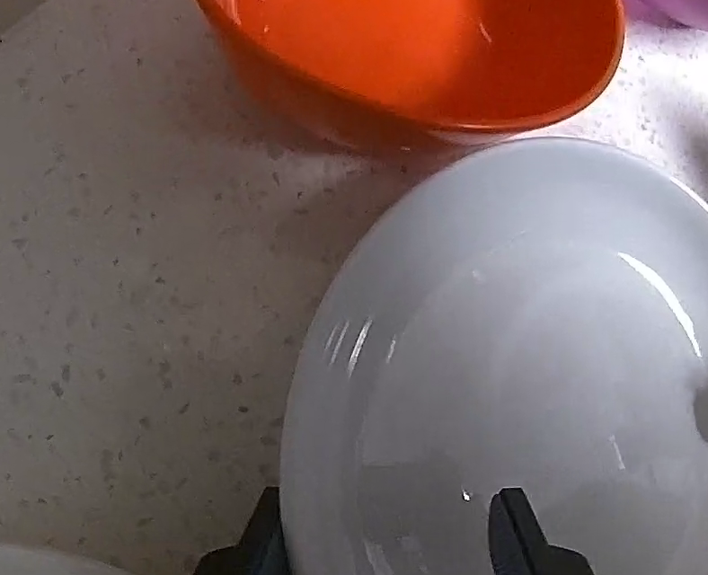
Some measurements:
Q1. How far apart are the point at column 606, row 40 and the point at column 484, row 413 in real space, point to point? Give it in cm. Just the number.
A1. 9.6

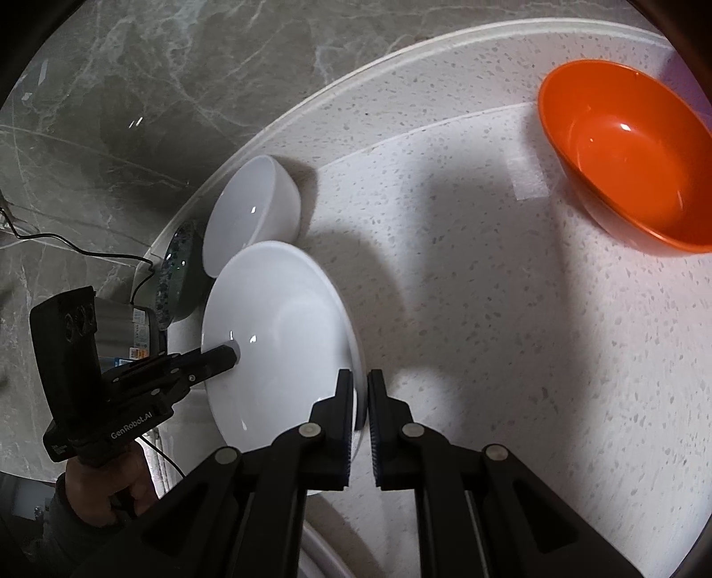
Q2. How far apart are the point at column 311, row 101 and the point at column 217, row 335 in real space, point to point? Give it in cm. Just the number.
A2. 18.4

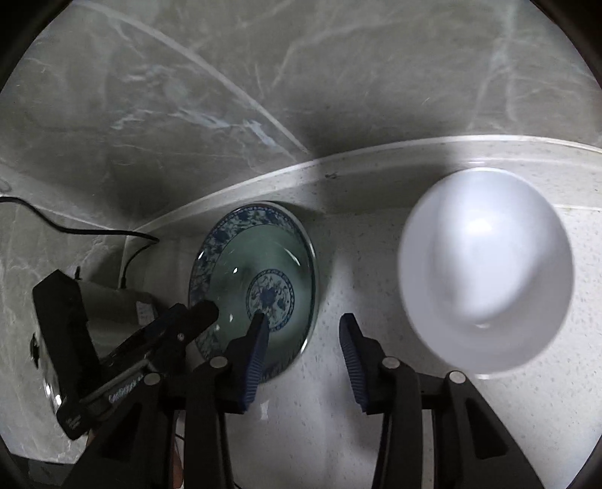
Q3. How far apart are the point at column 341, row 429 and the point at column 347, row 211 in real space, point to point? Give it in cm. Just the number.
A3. 17.6

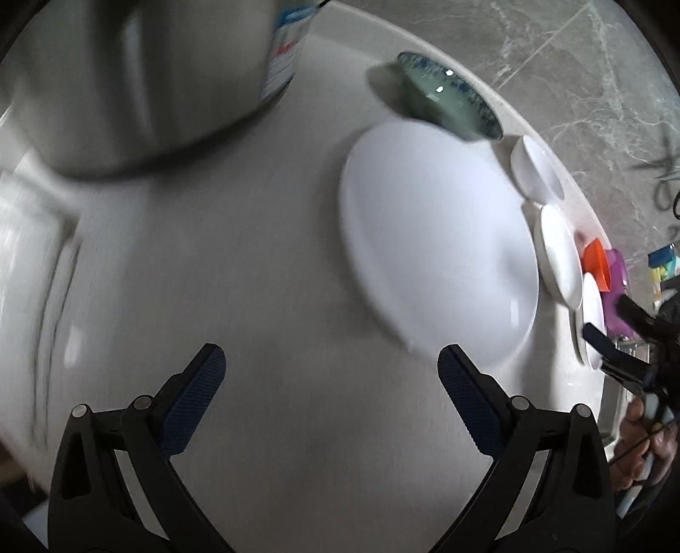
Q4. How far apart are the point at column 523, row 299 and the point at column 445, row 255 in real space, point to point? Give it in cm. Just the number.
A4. 12.0

